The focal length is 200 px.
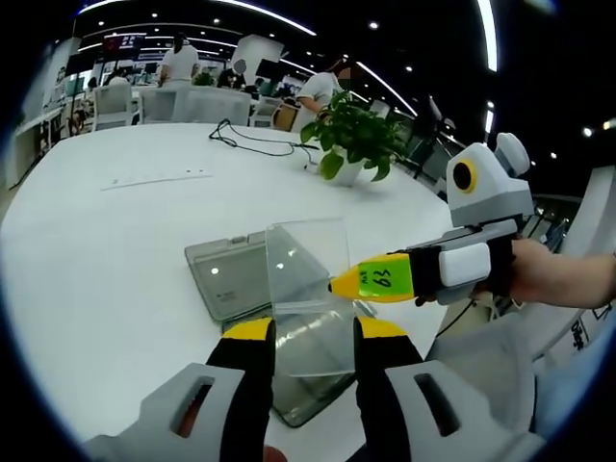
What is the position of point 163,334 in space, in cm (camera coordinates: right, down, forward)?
(-16.3, 11.4, 15.3)

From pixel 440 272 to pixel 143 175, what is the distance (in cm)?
55.1

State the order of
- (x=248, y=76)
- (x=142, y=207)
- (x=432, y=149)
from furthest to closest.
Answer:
(x=248, y=76)
(x=432, y=149)
(x=142, y=207)

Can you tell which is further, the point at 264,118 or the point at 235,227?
the point at 264,118

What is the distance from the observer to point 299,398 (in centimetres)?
15.7

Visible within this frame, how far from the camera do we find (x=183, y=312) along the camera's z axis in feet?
0.61

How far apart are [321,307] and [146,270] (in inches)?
9.45

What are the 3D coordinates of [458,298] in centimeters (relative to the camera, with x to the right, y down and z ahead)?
(9.4, 4.5, 10.1)

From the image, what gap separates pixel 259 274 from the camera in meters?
0.25

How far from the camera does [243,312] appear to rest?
0.18 metres

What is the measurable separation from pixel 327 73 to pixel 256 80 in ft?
10.37

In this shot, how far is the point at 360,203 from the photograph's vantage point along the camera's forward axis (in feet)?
2.06

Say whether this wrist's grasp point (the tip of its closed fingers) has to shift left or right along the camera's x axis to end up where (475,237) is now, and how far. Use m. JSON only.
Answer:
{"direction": "right", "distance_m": 0.091}

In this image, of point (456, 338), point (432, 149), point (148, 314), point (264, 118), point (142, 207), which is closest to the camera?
point (148, 314)

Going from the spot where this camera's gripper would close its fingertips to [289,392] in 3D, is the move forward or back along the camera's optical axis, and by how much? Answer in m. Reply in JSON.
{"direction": "forward", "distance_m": 0.045}

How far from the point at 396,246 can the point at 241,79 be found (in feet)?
13.18

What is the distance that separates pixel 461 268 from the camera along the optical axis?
0.283 ft

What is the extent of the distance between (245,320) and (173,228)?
8.20 inches

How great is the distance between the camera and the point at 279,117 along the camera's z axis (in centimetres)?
392.1

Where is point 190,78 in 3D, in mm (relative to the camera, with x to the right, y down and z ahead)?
(-1276, -1571, 1371)

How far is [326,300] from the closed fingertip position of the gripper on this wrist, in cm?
1.6

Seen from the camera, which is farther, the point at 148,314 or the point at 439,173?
the point at 439,173

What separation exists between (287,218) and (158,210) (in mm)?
262

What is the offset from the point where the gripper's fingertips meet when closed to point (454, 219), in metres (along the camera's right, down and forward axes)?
(0.125, -0.067, 0.036)

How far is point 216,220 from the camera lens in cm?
33.0

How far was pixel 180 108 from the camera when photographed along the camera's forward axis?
0.72m

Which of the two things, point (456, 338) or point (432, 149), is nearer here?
point (456, 338)
